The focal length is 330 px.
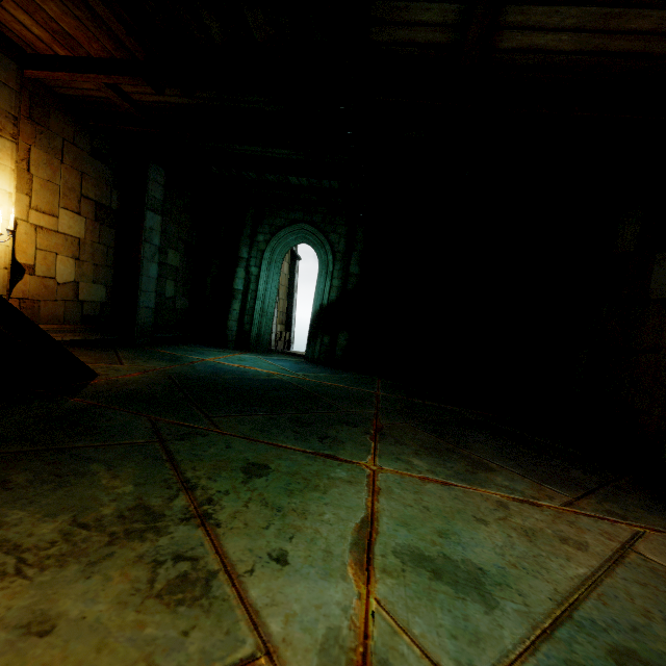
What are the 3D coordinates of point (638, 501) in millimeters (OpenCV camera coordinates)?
(3545, 1951, 3865)

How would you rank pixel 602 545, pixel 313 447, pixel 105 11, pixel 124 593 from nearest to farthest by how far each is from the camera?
pixel 124 593, pixel 602 545, pixel 313 447, pixel 105 11

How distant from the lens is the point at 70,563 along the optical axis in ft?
5.79

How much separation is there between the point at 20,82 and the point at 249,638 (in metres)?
8.25

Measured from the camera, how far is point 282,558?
2.05 meters

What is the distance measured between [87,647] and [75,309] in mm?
7849

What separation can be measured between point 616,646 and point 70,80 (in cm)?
999

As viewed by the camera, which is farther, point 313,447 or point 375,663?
point 313,447

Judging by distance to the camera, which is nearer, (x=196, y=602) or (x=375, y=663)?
(x=375, y=663)

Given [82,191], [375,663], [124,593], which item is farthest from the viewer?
[82,191]

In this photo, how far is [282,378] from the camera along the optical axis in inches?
296

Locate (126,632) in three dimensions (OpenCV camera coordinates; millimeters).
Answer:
(-907, 1314, 1463)

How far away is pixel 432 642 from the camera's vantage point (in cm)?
165

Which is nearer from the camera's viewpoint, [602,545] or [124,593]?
[124,593]

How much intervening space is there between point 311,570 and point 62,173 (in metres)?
8.69

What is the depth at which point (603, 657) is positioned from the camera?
5.68ft

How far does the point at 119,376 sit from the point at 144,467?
10.9 feet

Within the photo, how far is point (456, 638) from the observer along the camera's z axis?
1699 mm

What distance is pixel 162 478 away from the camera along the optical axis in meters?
2.71

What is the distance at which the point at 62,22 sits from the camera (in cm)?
476

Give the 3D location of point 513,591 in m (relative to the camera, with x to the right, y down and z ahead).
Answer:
(1.14, 1.63, 2.09)

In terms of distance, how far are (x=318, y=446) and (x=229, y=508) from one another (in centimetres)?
157

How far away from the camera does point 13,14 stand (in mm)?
4762
